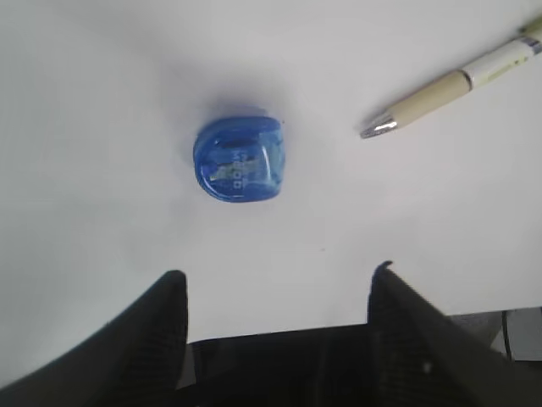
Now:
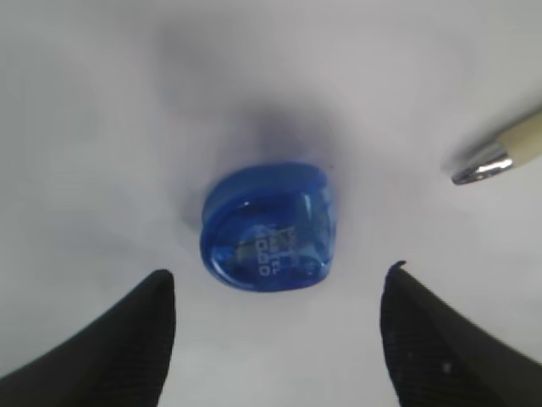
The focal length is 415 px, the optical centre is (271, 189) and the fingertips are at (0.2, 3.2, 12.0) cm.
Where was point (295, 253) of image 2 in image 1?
[257, 173]
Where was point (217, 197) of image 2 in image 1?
[206, 133]
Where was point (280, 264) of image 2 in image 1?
[248, 180]
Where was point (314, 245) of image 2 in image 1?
[270, 170]
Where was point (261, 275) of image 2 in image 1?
[234, 187]
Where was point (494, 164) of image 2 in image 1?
[385, 125]
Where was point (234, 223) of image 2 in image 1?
[218, 149]
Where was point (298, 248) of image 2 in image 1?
[259, 171]
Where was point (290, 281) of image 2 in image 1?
[254, 195]
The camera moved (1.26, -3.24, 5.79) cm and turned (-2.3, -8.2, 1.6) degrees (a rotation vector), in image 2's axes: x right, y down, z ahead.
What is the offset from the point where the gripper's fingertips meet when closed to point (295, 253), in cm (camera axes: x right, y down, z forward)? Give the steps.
In image 1: (257, 173)
Lens distortion: small
With the camera's turn undone = (257, 173) rotated by (2.3, 8.2, -1.6) degrees = (316, 156)
Disparity in y = 156 − 253 = -97 px
Pixels from centre = 156 − 189 = -33 px
Depth = (focal length × move down − pixels from centre × move ahead) / disparity = (415 × (-3.24) − (-33) × 5.79) / (-97) = (-1344.6 − (-191.07)) / (-97) = -1153.53 / (-97) = 11.9 cm
Right of the camera = (x − centre x) × depth / focal length = (295 − 271) × 11.9 / 415 = 0.7 cm
Down from the camera = (y − centre y) × depth / focal length = (253 − 189) × 11.9 / 415 = 1.8 cm
From the fingertips = (right, down, depth) − fingertips = (0.7, 1.8, 11.9) − (0.2, 3.2, 12.0) = (0.5, -1.4, -0.1) cm
Between the fingers? maybe
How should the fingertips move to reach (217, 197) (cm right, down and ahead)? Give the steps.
In image 1: (206, 133)
Lens distortion: small
With the camera's turn undone = (206, 133) rotated by (2.3, 8.2, -1.6) degrees = (264, 118)
Disparity in y = 118 − 197 = -79 px
Pixels from centre = 118 − 189 = -71 px
Depth = (focal length × move down − pixels from centre × move ahead) / disparity = (415 × (-3.24) − (-71) × 5.79) / (-79) = (-1344.6 − (-411.09)) / (-79) = -933.51 / (-79) = 11.8 cm
Right of the camera = (x − centre x) × depth / focal length = (217 − 271) × 11.8 / 415 = -1.5 cm
Down from the camera = (y − centre y) × depth / focal length = (197 − 189) × 11.8 / 415 = 0.2 cm
From the fingertips = (right, down, depth) − fingertips = (-1.5, 0.2, 11.8) − (0.2, 3.2, 12.0) = (-1.7, -3.0, -0.2) cm
Between the fingers? no
